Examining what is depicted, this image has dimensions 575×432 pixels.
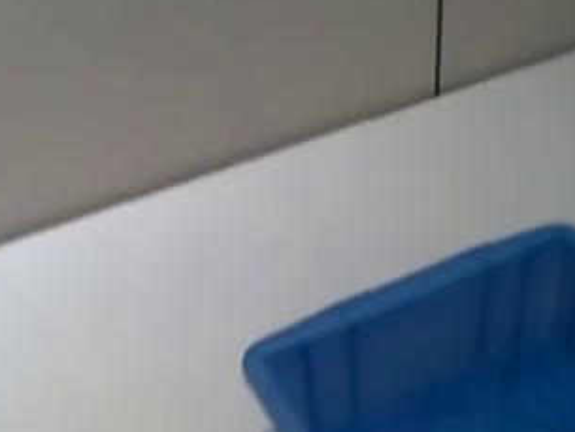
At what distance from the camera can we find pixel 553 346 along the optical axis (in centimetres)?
38.9

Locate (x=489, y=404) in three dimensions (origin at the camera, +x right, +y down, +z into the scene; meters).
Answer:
(0.099, 0.093, 0.363)

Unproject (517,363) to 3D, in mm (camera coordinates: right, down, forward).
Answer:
(118, 76, 383)

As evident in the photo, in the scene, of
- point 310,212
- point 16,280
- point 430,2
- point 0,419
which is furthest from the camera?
point 430,2

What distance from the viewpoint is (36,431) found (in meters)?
0.376

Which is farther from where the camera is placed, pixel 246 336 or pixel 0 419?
pixel 246 336

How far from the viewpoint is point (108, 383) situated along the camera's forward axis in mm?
400

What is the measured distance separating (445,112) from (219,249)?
23.1cm

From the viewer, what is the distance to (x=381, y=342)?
33.9 cm

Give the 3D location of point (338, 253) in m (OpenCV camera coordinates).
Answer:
(0.032, 0.024, 0.472)

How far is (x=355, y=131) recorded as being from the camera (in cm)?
58.7

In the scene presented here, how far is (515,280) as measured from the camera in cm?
36.1

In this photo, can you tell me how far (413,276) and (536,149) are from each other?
254mm

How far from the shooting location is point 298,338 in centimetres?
31.6

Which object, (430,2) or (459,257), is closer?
(459,257)

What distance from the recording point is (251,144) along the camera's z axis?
0.580 m

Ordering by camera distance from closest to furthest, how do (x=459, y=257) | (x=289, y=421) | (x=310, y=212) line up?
(x=289, y=421)
(x=459, y=257)
(x=310, y=212)

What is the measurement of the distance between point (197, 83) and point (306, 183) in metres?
0.105

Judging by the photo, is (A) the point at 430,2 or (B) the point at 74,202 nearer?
(B) the point at 74,202

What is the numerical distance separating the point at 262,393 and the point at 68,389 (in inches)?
6.04

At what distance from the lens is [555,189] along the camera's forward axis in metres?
0.510

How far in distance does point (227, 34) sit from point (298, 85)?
7.5cm

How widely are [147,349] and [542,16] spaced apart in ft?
1.461
